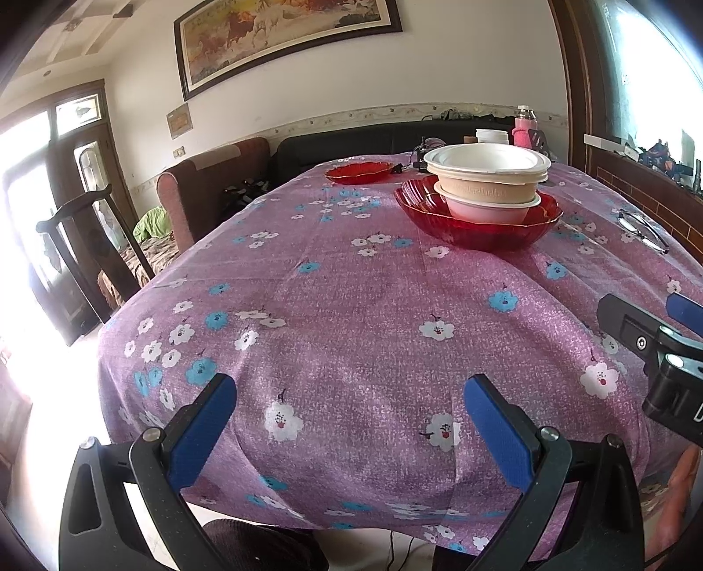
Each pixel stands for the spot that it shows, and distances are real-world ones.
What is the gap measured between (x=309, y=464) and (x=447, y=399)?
0.081 meters

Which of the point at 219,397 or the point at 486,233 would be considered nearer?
the point at 219,397

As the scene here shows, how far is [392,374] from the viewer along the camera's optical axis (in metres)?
0.145

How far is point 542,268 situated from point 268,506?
1.081 ft

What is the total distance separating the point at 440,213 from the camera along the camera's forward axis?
0.974 ft

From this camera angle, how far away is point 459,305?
18.8cm

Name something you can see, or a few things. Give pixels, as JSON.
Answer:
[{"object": "dark chair", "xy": [88, 246]}, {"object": "small red plate", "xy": [358, 171]}, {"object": "large red glass bowl", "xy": [479, 222]}]

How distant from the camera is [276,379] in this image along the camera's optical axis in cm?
15.3

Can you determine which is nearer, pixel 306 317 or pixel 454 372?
pixel 454 372

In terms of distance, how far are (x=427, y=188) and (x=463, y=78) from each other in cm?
174.3

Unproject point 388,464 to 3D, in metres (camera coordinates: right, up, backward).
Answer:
(0.018, -0.082, -0.112)

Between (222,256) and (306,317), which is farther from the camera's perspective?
(222,256)

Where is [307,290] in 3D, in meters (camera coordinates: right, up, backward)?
(-0.039, 0.004, -0.240)

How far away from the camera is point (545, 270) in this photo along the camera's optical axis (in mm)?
205

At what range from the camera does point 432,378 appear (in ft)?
0.455

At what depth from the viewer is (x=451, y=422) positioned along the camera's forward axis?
118 mm

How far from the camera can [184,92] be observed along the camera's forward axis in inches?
61.76

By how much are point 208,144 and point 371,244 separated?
2.442m
